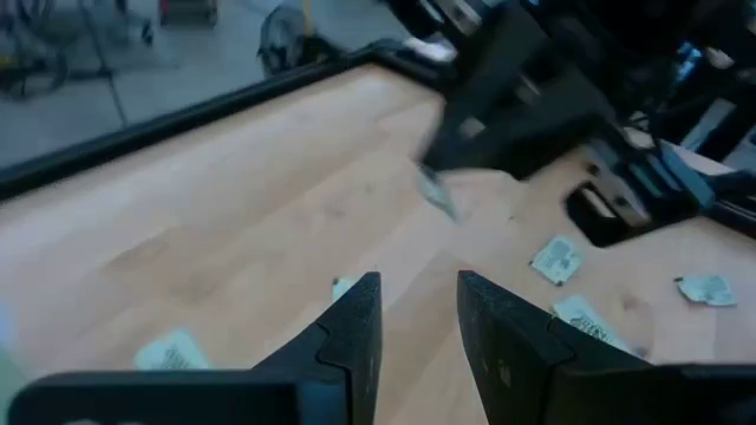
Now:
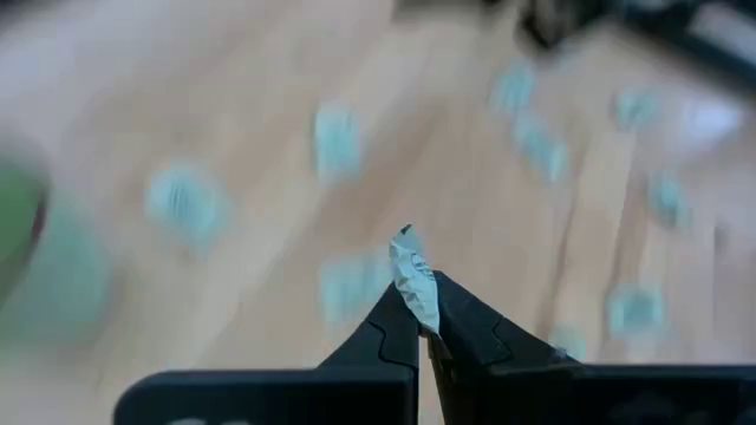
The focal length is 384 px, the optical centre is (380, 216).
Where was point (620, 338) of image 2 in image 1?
out of view
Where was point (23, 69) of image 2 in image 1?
[75, 225]
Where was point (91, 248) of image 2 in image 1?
out of view
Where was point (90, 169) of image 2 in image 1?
[90, 330]
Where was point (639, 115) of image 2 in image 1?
[713, 301]
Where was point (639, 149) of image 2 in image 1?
[722, 345]
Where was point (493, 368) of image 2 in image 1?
on the gripper
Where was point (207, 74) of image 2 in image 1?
[236, 237]
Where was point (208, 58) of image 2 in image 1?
[242, 221]
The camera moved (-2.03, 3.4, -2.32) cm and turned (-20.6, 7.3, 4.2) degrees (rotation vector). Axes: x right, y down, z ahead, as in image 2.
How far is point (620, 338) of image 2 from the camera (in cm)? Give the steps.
In image 1: out of view, so can't triangulate
Depth ~ 29.0 cm
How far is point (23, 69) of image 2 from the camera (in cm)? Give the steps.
In image 1: (75, 225)
Lens distortion: small
Without the rotation = (75, 225) rotated by (20.6, -7.3, -4.2) degrees = (-37, 103)
Parallax in x = -37 - 23 = -60 px
Pixels from centre = -37 - 380 = -417 px
Depth = (focal length * move right - pixels from centre * move ahead) / parallax = (384 * (-2.03) - (-417) * (-2.32)) / (-60) = (-779.52 - 967.44) / (-60) = -1746.96 / (-60) = 29.1 cm
